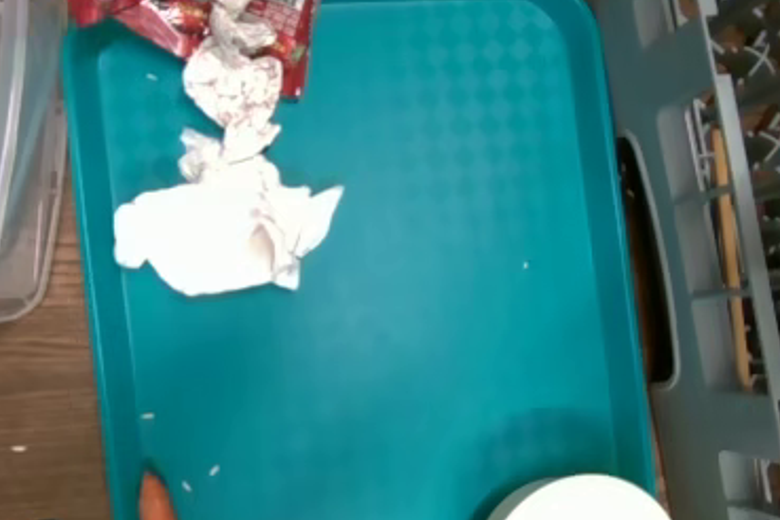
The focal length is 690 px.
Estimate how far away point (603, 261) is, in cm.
41.5
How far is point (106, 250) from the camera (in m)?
0.361
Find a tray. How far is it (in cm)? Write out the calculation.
Location: (343, 409)
Edges: (97, 365), (630, 303)
Size in pixels = sqrt((630 - 97)^2 + (365 - 303)^2) = 537 px
Physical size: about 30.0 cm
Depth = focal length * physical size / size in pixels = 690 * 30.0 / 537 = 38.5 cm
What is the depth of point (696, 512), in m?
0.401
